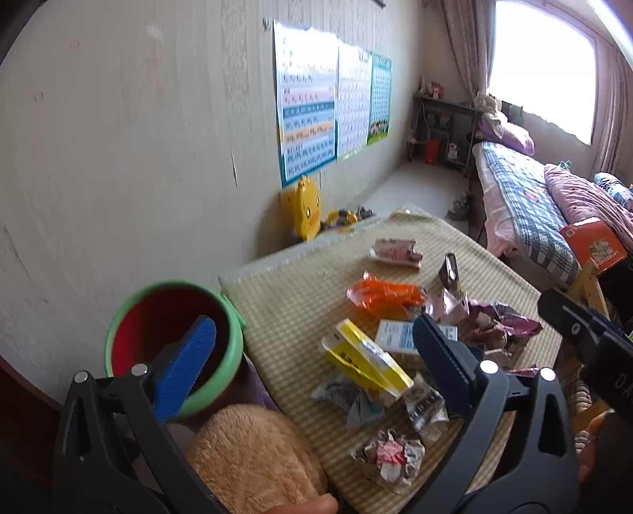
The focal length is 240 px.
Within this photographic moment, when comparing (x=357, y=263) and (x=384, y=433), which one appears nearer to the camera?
(x=384, y=433)

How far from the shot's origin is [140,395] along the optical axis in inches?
1.95

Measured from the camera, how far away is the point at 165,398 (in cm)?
6.1

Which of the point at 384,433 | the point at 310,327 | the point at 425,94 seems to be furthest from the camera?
the point at 425,94

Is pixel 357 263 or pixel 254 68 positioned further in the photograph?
pixel 254 68

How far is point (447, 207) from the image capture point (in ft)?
5.166

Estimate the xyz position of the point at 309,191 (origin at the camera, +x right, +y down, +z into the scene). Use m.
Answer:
(-0.016, -0.205, 0.860)

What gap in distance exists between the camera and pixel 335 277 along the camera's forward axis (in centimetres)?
42.8

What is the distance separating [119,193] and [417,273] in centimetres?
61.6

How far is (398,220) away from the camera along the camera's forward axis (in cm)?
57.0

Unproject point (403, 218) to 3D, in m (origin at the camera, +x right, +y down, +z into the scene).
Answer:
(0.221, -0.076, 0.577)

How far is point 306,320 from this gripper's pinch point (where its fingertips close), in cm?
24.1

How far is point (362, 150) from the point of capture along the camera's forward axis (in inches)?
51.51

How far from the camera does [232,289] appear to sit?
1.327 feet

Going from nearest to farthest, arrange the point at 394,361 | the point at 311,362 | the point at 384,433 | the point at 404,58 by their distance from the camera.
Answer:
the point at 384,433 → the point at 394,361 → the point at 311,362 → the point at 404,58

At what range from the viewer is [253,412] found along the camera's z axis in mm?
220

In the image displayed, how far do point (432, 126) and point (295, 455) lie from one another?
279.2 centimetres

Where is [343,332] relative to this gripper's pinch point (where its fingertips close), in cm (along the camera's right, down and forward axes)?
(3.5, 6.4, 14.2)

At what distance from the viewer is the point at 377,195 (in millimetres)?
1656

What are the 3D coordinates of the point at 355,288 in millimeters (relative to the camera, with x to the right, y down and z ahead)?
(64, 62, 368)

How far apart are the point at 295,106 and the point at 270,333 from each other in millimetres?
714

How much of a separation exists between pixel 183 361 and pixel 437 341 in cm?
9.9

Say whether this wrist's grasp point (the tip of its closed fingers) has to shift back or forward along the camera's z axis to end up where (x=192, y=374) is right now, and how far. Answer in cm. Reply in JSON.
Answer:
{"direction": "back", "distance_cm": 4.8}

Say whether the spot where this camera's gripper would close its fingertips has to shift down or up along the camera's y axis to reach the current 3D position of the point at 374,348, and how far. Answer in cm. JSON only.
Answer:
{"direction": "down", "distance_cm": 8.0}

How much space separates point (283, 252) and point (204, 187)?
0.282 metres

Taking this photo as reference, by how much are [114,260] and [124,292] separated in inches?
3.43

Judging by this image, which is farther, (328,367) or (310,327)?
(310,327)
